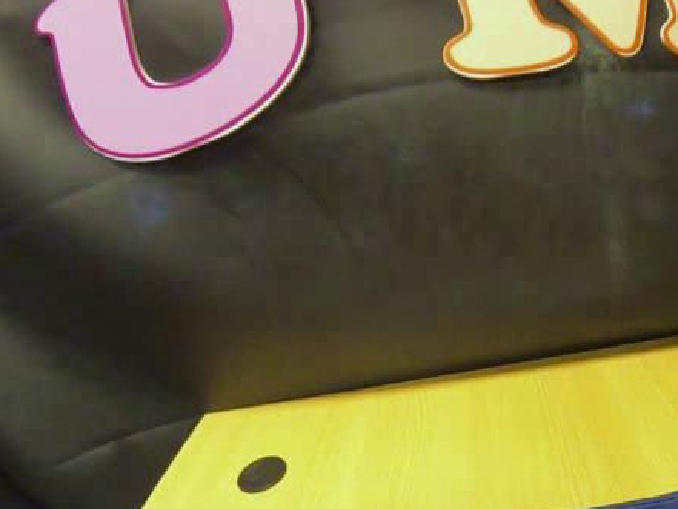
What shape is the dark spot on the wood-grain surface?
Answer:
Round, looking oval from this angle
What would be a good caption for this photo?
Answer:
Colorful cut-out letters on a dark backdrop above a yellow wood-grain tabletop.
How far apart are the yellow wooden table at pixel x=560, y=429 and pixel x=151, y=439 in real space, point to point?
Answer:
roughly 507 mm
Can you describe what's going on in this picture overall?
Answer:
A yellowish wood-grain surface with a dark round spot near one corner sits against a dark, slightly wrinkled backdrop. Parts of large decorative letters, one pink and one cream with an orange outline, show along the top. A sliver of something dark blue is visible at the bottom right.
